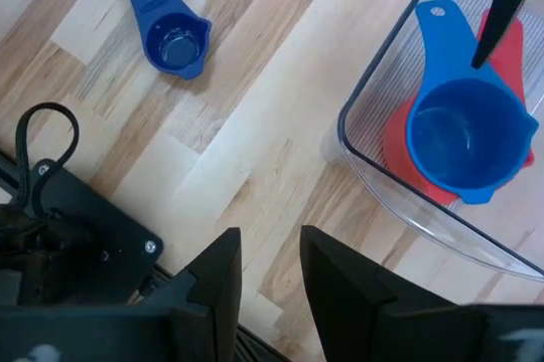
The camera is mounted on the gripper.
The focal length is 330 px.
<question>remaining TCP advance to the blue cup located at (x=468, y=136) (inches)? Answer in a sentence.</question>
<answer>Ignoring sideways offset, the blue cup located at (x=468, y=136) is ahead of the fingertips along the gripper's pointing direction by 6.3 inches.</answer>
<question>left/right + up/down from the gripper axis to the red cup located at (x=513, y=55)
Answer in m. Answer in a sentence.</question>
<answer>To center the red cup located at (x=513, y=55) on the tool axis, the gripper moves 0.182 metres right and 0.063 metres up.</answer>
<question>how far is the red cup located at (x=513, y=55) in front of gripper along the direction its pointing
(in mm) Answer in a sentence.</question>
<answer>In the gripper's forward direction, the gap from the tips to the red cup located at (x=513, y=55) measures 148 millimetres.</answer>
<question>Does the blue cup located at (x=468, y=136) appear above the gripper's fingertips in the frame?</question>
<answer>Yep.</answer>
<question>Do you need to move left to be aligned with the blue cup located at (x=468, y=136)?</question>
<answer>Nope</answer>
